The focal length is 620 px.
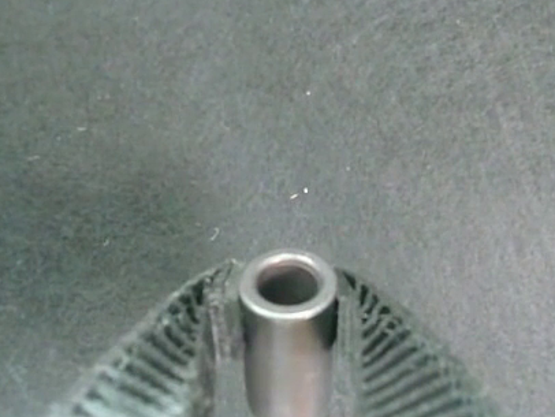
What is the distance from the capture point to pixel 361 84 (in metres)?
0.177

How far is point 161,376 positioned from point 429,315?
0.358 feet

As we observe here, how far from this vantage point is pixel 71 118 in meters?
0.177

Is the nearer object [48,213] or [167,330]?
[167,330]

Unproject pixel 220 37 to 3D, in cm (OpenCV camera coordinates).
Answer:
(-1.6, -4.8, 17.5)

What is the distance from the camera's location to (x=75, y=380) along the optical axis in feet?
0.612

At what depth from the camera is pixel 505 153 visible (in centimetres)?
17.9

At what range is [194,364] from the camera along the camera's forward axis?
0.099m

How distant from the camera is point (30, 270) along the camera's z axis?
183mm

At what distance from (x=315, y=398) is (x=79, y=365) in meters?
0.087

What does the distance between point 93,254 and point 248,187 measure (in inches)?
1.91

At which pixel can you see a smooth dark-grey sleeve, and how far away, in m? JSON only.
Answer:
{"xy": [287, 362], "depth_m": 0.120}

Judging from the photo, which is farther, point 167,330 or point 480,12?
point 480,12

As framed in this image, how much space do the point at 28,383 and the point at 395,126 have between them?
0.428 ft

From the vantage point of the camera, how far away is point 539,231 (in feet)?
0.596

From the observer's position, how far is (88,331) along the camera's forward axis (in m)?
0.185

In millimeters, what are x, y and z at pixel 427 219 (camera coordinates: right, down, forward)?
(44, 3, 181)
